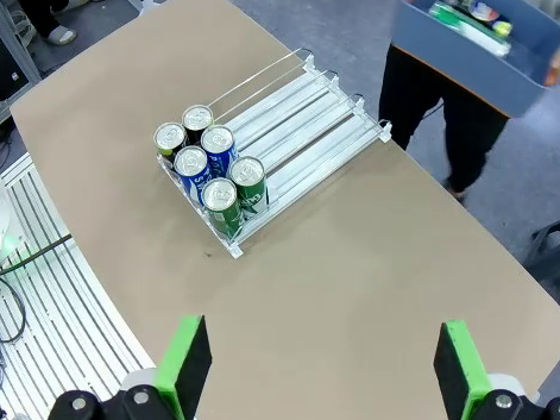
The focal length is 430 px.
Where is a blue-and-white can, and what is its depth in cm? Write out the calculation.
Position in the image: (216, 139)
Opposite edges: (212, 126), (228, 172)
Span in pixels = √((228 − 212)² + (172 − 126)²) = 49 px
Physical span ≈ 7.9 cm
Distance = focal length × physical span ÷ span in pixels = 430 × 7.9 ÷ 49 = 69.3 cm
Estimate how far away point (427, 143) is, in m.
1.882
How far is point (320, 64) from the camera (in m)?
2.017
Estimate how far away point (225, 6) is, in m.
0.955
